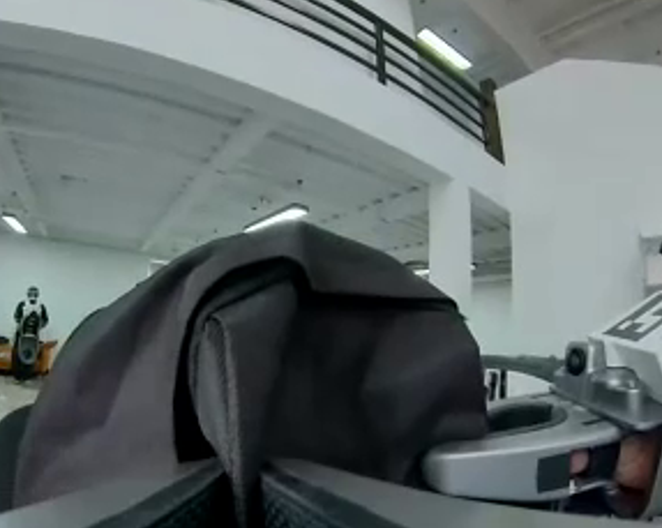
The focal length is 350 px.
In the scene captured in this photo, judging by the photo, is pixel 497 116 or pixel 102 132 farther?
pixel 497 116

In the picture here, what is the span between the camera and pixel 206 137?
259.3cm

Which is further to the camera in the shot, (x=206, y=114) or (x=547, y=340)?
(x=547, y=340)

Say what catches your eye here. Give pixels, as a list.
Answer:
- strap (234, 462)
- bag (275, 349)

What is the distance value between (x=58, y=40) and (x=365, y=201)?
327.4 centimetres

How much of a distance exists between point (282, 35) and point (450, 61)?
16.560 feet

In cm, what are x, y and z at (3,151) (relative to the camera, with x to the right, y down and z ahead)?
(-288.9, -114.3, 222.0)

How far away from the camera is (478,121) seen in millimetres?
3595

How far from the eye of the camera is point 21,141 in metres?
2.253

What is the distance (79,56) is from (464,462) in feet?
6.512

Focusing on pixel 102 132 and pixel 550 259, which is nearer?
pixel 102 132

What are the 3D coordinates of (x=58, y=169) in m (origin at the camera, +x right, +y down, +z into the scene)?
(-2.741, -1.068, 2.845)

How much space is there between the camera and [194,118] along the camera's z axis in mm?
2328

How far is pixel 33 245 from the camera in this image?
154.86 inches

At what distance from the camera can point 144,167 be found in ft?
9.912

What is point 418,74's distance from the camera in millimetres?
3047

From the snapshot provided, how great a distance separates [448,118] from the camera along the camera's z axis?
3232mm

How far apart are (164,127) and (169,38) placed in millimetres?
1128
